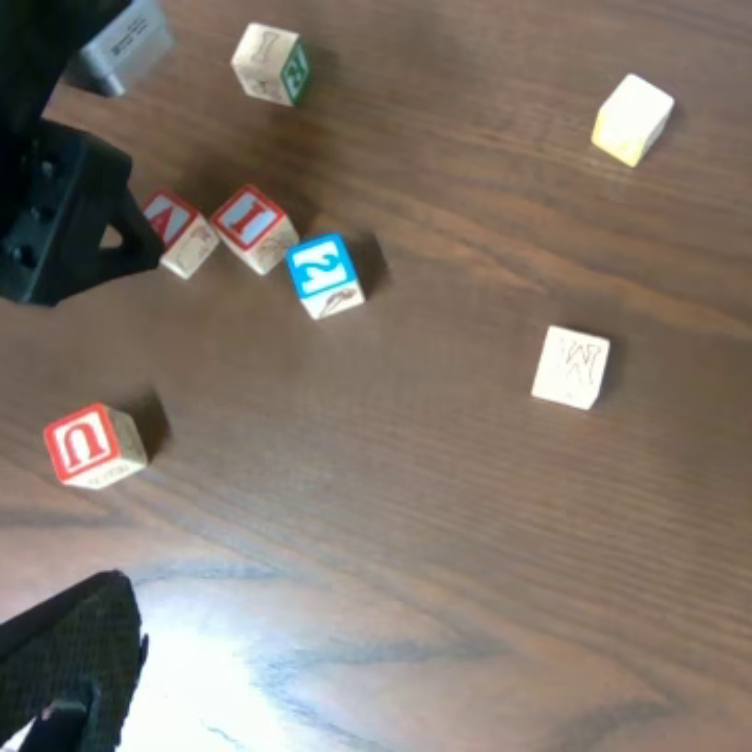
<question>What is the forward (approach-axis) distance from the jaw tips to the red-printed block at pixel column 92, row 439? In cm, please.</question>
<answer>About 21 centimetres.</answer>
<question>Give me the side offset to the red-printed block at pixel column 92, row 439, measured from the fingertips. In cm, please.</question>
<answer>18 centimetres to the left.</answer>
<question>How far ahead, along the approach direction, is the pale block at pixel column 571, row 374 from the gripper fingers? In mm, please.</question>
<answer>About 223 millimetres.</answer>
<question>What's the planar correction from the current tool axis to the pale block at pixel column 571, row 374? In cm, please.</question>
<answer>5 centimetres to the right, then 6 centimetres down.</answer>
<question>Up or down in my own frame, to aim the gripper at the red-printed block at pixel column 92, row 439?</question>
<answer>Down.</answer>
